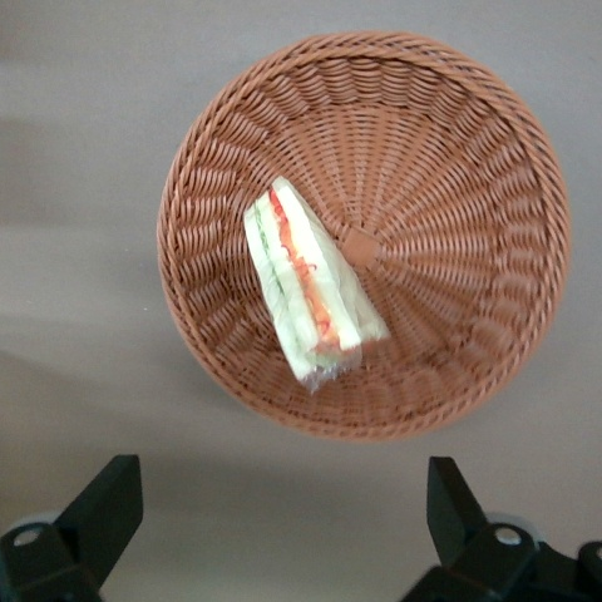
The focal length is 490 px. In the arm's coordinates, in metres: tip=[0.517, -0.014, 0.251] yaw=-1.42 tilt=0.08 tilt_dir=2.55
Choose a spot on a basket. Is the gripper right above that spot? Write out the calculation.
Basket: at (484, 151)
Spot straight below the gripper: (314, 346)
Gap right in the picture ~ 0.120 m
Gap up in the picture ~ 0.118 m
Picture right, in the arm's axes = (cos(yaw), sin(yaw)) = (cos(-1.42), sin(-1.42)) = (0.150, -0.989)
Picture up, in the arm's axes = (-sin(yaw), cos(yaw)) = (0.989, 0.150)
Move = gap right * picture right + gap up * picture up = 0.120 * (0.150, -0.989) + 0.118 * (0.989, 0.150) = (0.135, -0.101) m
Goal = tip + move = (0.517, -0.014) + (0.135, -0.101) = (0.652, -0.115) m
Distance to move = sqrt(0.135**2 + (-0.101)**2) = 0.169 m
Lined up (within 0.02 m)? 0.169 >= 0.02, so no
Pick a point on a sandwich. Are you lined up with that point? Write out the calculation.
Sandwich: at (310, 295)
Spot straight below the gripper: (314, 346)
Gap right in the picture ~ -0.003 m
Gap up in the picture ~ 0.027 m
Picture right, in the arm's axes = (cos(yaw), sin(yaw)) = (cos(-1.42), sin(-1.42)) = (0.150, -0.989)
Picture up, in the arm's axes = (-sin(yaw), cos(yaw)) = (0.989, 0.150)
Move = gap right * picture right + gap up * picture up = -0.003 * (0.150, -0.989) + 0.027 * (0.989, 0.150) = (0.026, 0.007) m
Goal = tip + move = (0.517, -0.014) + (0.026, 0.007) = (0.543, -0.007) m
Distance to move = sqrt(0.026**2 + 0.007**2) = 0.027 m
Lined up (within 0.02 m)? 0.027 >= 0.02, so no
